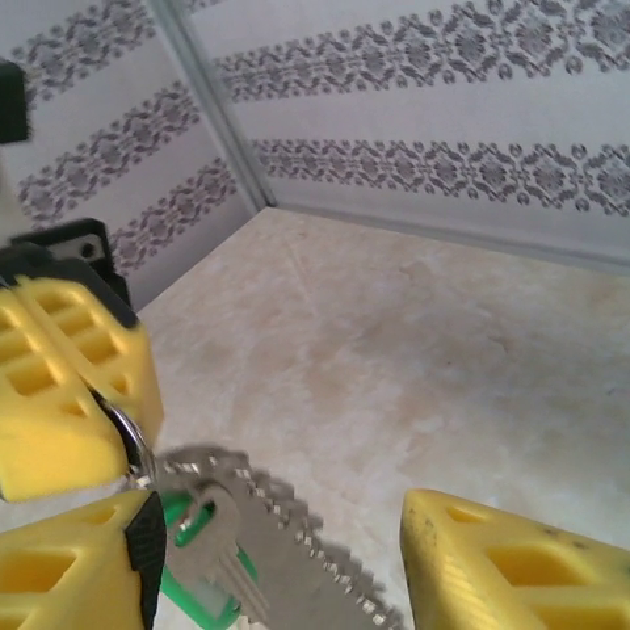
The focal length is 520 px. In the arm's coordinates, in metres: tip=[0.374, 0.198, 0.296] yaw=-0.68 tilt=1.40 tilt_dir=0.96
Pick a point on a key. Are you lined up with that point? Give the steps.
Key: at (197, 565)
Spot straight below the gripper: below the image
Error right in the image: about -0.034 m
Error up in the image: about 0.012 m
Image right, in the arm's axes = (cos(yaw), sin(yaw)) = (cos(-0.68), sin(-0.68)) = (0.778, -0.629)
Image up, in the arm's axes = (-sin(yaw), cos(yaw)) = (0.629, 0.778)
Move = error right * image right + error up * image up = -0.034 * (0.778, -0.629) + 0.012 * (0.629, 0.778) = (-0.019, 0.031) m
Goal = tip + move = (0.374, 0.198) + (-0.019, 0.031) = (0.355, 0.229) m
Length of the move = sqrt((-0.019)^2 + 0.031^2) = 0.036 m
Lined up (within 0.02 m)? 0.036 >= 0.02, so no
